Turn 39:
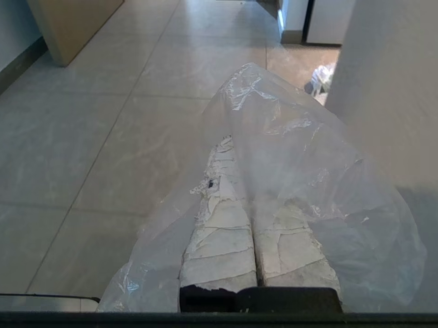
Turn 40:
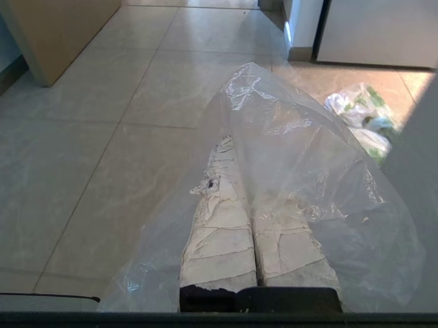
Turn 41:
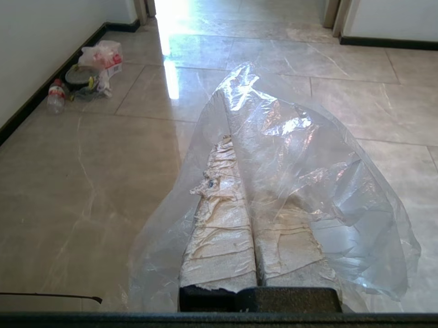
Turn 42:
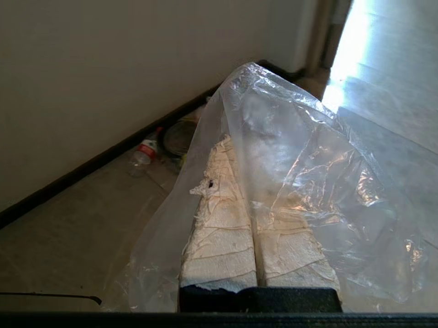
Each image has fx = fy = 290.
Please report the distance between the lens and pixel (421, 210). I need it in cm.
Maybe 87.5cm.
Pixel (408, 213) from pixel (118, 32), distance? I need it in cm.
~97.3cm
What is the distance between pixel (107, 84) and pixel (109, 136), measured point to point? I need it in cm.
I'd say 19.4cm.
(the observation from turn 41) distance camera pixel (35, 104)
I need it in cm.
Close to 125.8cm.
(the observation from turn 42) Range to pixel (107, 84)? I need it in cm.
Its depth is about 85.5cm.
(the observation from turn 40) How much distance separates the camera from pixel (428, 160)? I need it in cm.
That's 26.7cm.
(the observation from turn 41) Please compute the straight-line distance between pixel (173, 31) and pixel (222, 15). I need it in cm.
That's roughly 37.2cm.
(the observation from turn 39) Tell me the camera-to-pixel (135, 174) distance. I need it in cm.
It's roughly 99.7cm from the lens.
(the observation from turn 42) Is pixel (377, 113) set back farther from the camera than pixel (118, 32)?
yes
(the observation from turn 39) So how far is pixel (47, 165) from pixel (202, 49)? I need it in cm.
I'd say 99.6cm.
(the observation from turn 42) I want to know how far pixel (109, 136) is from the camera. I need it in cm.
Roughly 98.4cm.
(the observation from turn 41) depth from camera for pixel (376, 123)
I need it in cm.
About 116.7cm from the camera.
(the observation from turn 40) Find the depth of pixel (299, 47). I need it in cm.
That's 144.8cm.
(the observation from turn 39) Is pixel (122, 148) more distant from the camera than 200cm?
no
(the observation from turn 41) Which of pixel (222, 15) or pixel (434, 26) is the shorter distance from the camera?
Going with pixel (434, 26).
